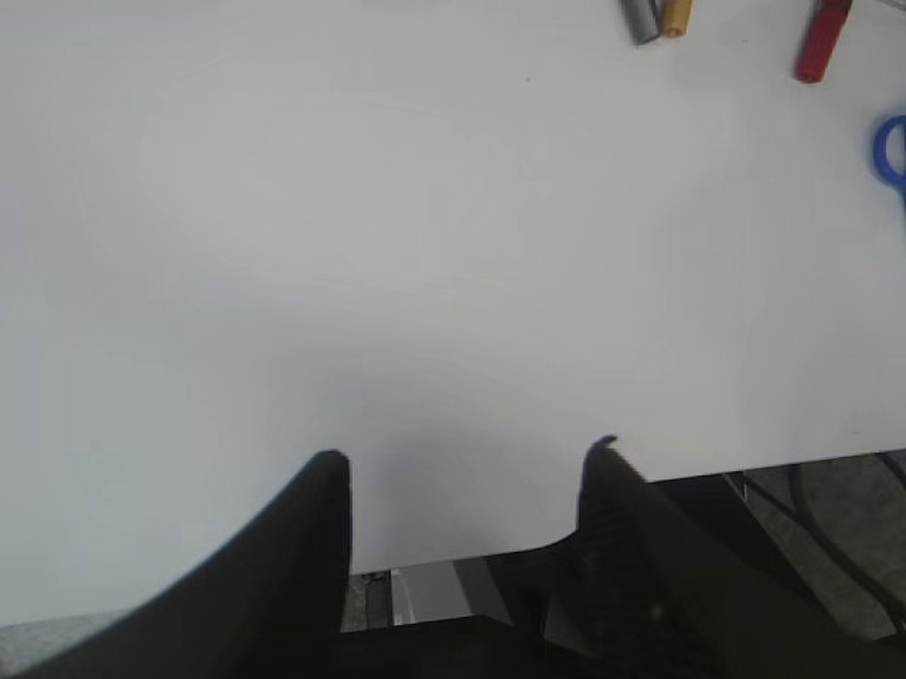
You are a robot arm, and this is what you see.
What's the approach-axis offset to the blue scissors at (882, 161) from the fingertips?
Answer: 10.1 inches.
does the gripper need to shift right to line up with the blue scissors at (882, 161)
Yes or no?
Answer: Yes.
